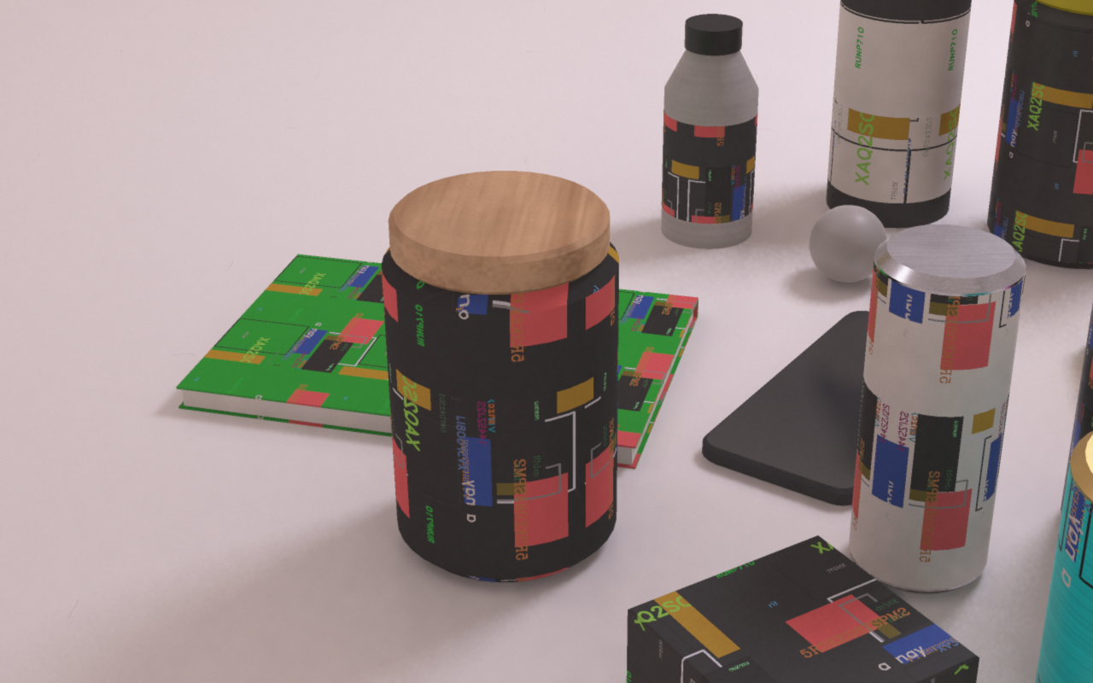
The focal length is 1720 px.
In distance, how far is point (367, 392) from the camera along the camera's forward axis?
0.773 meters

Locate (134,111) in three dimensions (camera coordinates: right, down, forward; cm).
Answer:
(-27.0, -15.1, 112.5)

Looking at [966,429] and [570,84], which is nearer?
[966,429]

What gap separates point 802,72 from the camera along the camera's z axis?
1178mm

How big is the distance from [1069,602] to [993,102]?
2.099ft

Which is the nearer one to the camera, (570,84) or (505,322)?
(505,322)

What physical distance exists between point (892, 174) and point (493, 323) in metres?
0.399

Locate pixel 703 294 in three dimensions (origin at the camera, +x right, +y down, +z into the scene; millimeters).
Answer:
(80, -24, 881)

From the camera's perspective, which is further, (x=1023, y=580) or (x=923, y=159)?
(x=923, y=159)

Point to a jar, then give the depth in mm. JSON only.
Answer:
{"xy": [503, 372], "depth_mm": 614}

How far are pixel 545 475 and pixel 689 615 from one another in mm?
85

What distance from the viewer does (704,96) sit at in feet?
2.921

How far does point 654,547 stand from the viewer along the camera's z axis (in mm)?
684

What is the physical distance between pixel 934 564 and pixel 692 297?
245 millimetres

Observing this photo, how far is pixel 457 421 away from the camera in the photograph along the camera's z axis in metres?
0.627

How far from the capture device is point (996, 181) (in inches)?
36.06

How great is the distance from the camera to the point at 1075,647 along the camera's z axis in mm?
542

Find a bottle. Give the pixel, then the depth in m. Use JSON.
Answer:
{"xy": [710, 138], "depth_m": 0.899}

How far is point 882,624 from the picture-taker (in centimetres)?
57.8
